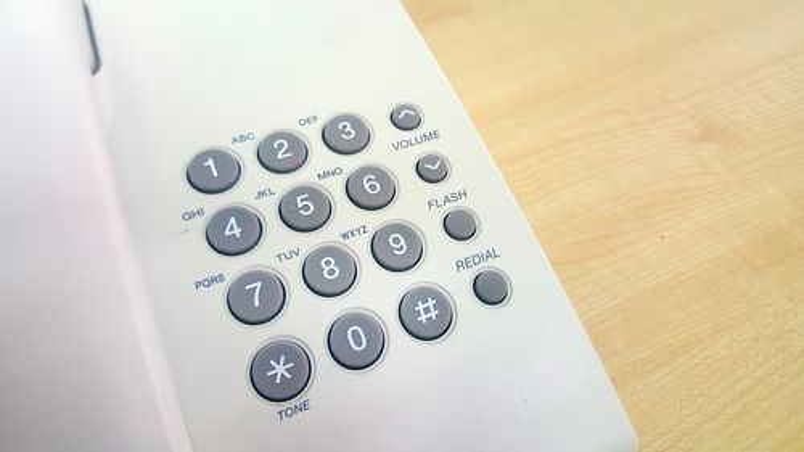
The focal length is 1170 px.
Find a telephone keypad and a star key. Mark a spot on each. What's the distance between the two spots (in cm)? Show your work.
Telephone keypad: pixel (335, 258), depth ≈ 24.1 cm
Star key: pixel (280, 370), depth ≈ 22.9 cm
Difference in the image plane ≈ 2.4 cm
Depth difference = 24.1 - 22.9 = 1.2 cm
Total distance = sqrt(difference in the image plane^2 + depth difference^2) = sqrt(2.4^2 + 1.2^2) = 2.7 cm
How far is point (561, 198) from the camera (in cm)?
29.6
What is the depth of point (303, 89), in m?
0.268
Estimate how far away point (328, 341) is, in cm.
23.3
